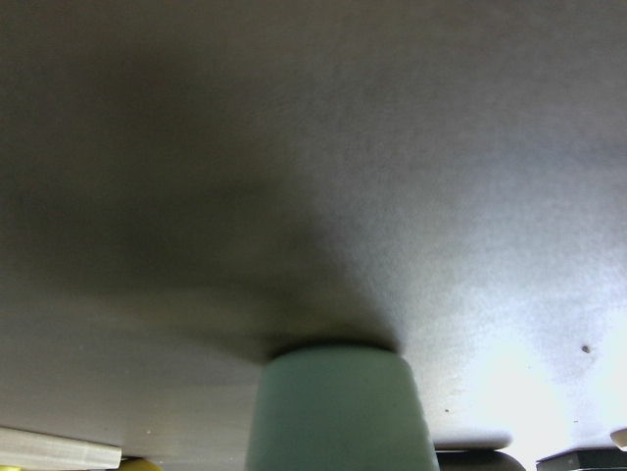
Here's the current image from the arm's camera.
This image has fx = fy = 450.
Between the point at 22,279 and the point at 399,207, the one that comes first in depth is the point at 399,207.
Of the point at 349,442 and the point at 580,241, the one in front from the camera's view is the point at 580,241.
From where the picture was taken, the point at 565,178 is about 7.8 centimeters away.
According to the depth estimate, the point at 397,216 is 8.7 centimeters from the camera.
